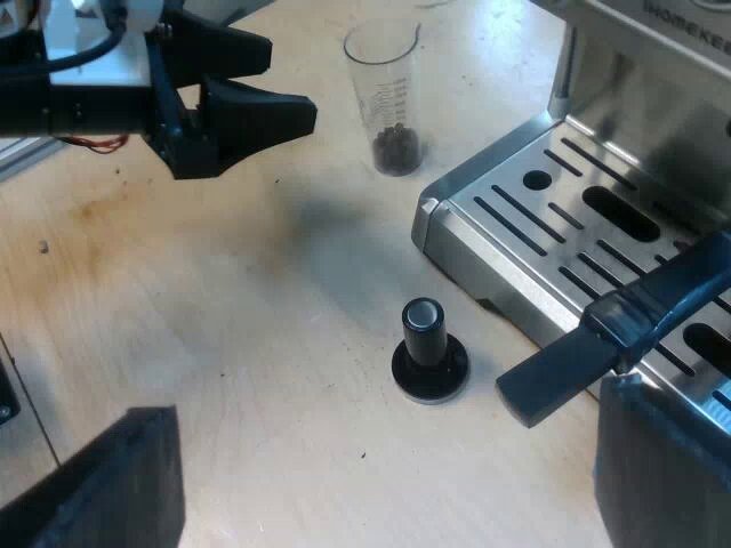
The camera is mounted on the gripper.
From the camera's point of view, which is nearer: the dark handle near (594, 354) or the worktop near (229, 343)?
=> The dark handle is closer to the camera.
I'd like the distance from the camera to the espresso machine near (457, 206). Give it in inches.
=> The espresso machine near (457, 206) sits about 18 inches away.
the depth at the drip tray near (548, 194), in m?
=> About 0.46 meters from the camera.
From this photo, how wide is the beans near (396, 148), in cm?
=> Something like 4 centimeters.
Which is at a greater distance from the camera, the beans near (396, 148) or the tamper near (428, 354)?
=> The beans is more distant.
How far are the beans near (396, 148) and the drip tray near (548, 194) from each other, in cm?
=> Best guess: 14 centimeters.
